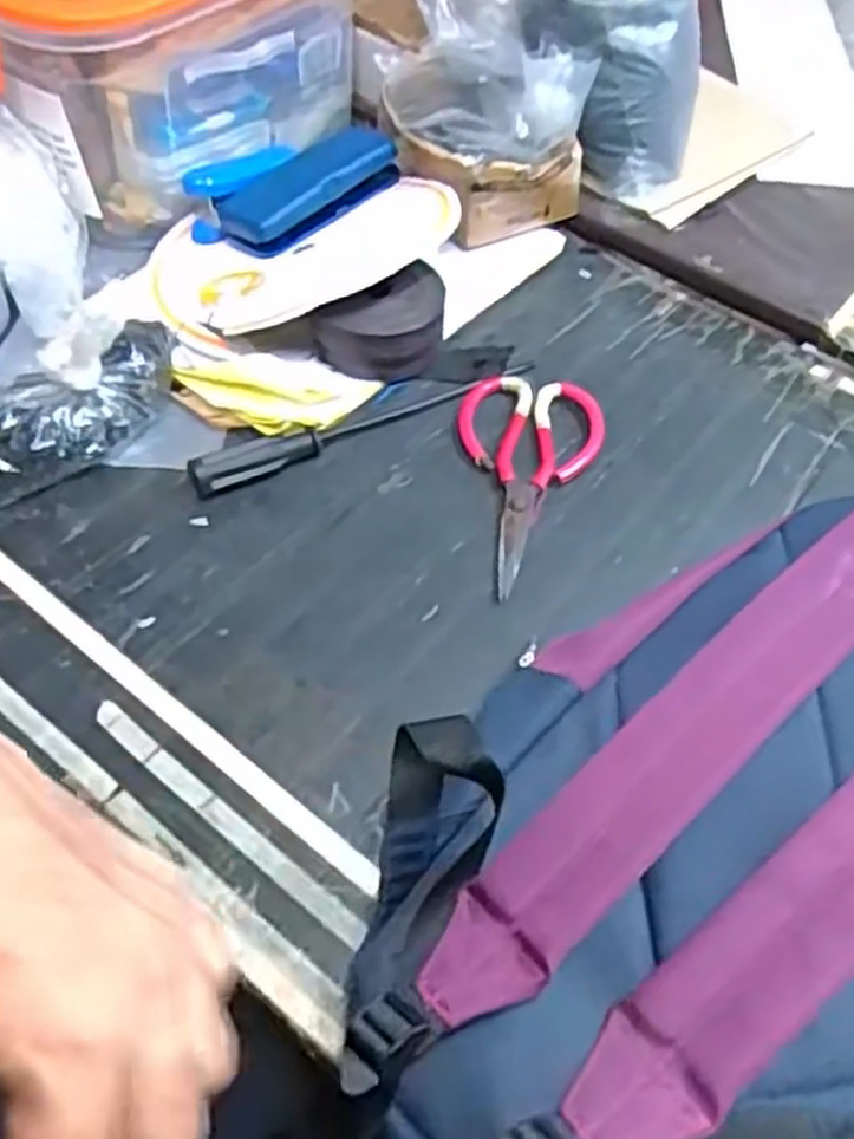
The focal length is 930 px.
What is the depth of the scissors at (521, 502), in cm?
63.4
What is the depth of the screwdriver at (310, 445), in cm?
64.2
